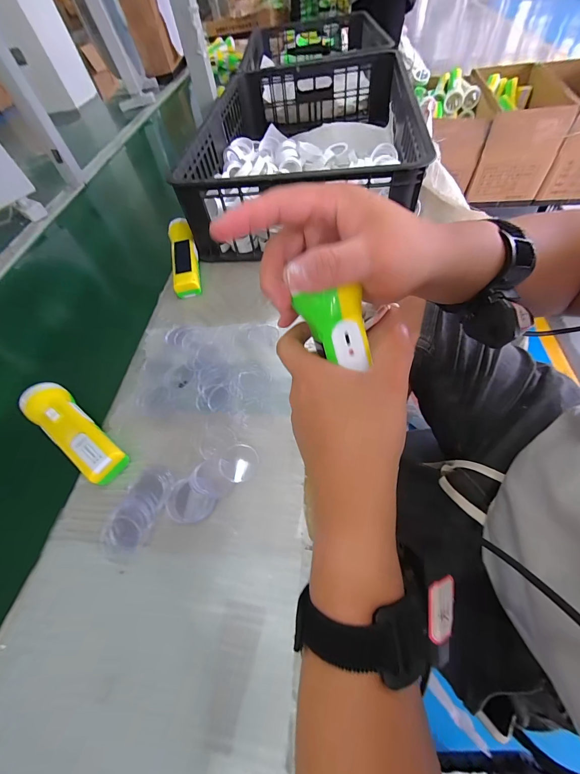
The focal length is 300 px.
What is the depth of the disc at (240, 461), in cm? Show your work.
Opposite edges: (252, 447), (226, 478)
True size ≈ 4.6 cm
Apparent size = sqrt((252 - 226)^2 + (478 - 447)^2) = 40 px
Distance from the camera = focal length * true size / apparent size = 300 * 4.6 / 40 = 34.5 cm
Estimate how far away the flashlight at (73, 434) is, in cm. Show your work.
Opposite edges: (28, 387), (116, 476)
True size ≈ 15.4 cm
Apparent size = sqrt((116 - 28)^2 + (476 - 387)^2) = 125 px
Distance from the camera = focal length * true size / apparent size = 300 * 15.4 / 125 = 37.0 cm
